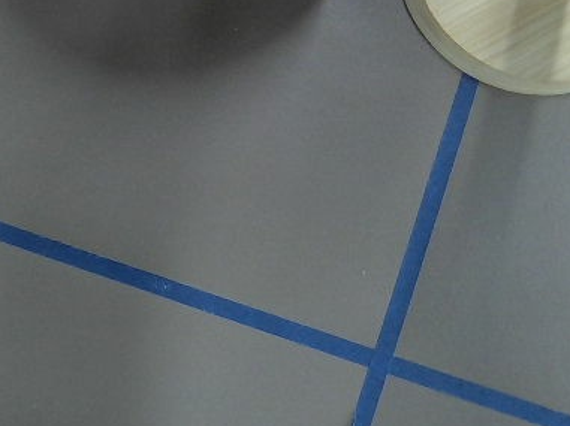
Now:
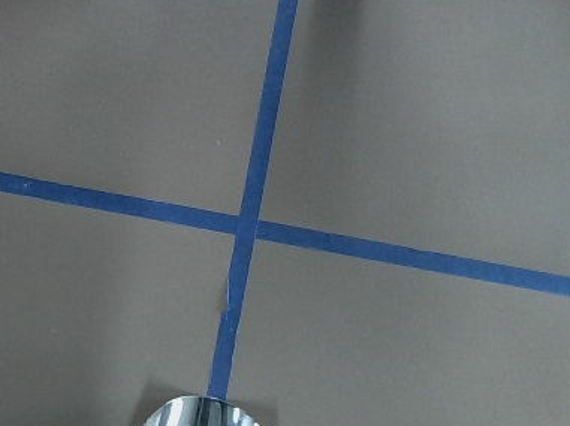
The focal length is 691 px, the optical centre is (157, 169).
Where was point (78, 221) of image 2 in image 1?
[213, 331]
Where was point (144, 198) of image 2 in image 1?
[281, 316]
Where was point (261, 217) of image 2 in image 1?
[396, 353]
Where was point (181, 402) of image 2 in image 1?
out of view
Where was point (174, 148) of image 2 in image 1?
[317, 271]
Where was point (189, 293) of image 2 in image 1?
[314, 420]
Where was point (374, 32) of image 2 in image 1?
[534, 182]
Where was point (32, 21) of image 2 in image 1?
[192, 123]
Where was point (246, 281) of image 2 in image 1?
[373, 416]
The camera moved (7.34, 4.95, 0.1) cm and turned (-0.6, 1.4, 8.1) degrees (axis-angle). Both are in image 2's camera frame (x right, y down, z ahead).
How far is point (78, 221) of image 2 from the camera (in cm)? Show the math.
Same point in image 1: (213, 331)
Lens distortion: small
Corrected for the turn = (213, 331) rotated by (0.6, -1.4, -8.1) degrees = (218, 315)
Disparity in x = 218 - 78 = 140 px
Pixels from centre = 218 - 157 = 61 px
Depth = (focal length · move right - pixels from centre · move ahead) / disparity = (691 · 7.34 - 61 · 0.1) / 140 = (5071.94 - 6.1) / 140 = 5065.84 / 140 = 36.2 cm
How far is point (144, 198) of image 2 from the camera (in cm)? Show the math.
Same point in image 1: (281, 316)
Lens distortion: small
Corrected for the turn = (281, 316) rotated by (0.6, -1.4, -8.1) degrees = (282, 290)
Disparity in x = 282 - 144 = 138 px
Pixels from centre = 282 - 157 = 125 px
Depth = (focal length · move right - pixels from centre · move ahead) / disparity = (691 · 7.34 - 125 · 0.1) / 138 = (5071.94 - 12.5) / 138 = 5059.44 / 138 = 36.7 cm
